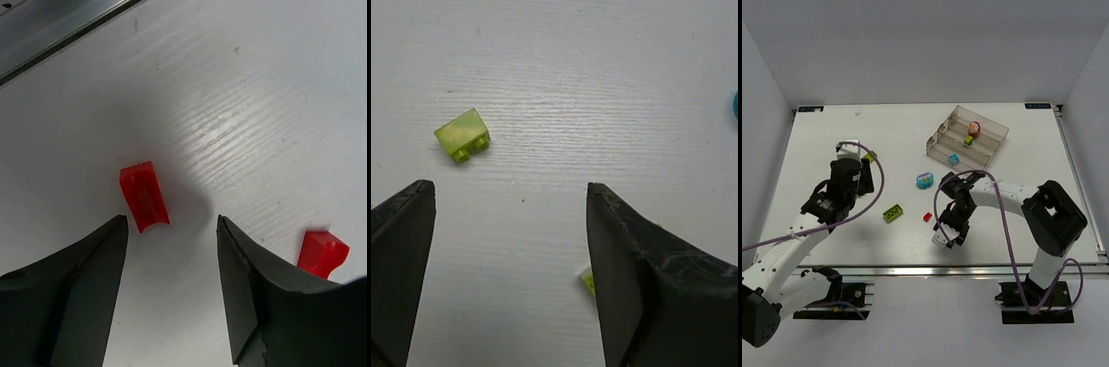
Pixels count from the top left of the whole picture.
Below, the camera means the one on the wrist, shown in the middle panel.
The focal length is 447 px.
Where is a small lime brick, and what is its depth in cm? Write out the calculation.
Position in the image: (463, 136)
Edges: (443, 149), (484, 125)
Size in the image = sqrt((484 - 443)**2 + (149 - 125)**2) = 48 px
Physical size ~ 3.1 cm
Distance from the camera = focal length * physical size / size in the image = 447 * 3.1 / 48 = 28.9 cm
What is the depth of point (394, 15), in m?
0.339
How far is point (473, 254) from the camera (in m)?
0.313
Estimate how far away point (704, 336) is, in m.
0.055
